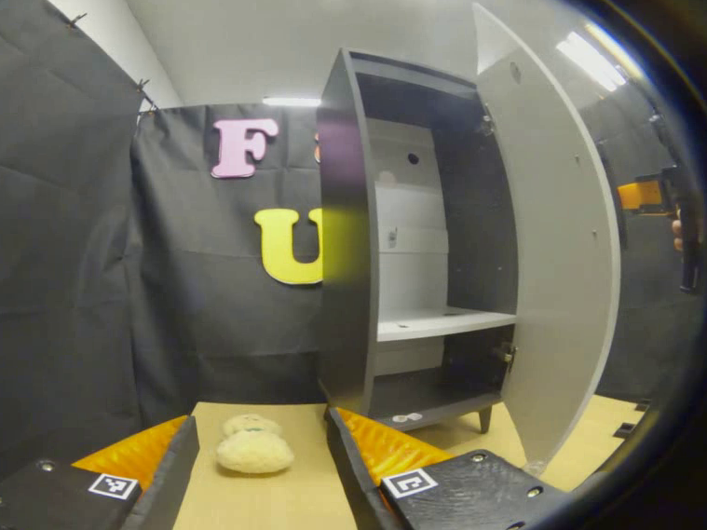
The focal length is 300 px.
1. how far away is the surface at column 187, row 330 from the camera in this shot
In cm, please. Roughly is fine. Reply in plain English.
The depth is 90 cm.
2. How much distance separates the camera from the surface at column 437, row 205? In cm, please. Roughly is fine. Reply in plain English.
It's about 89 cm away.
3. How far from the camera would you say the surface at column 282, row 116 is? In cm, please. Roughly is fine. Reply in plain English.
125 cm.
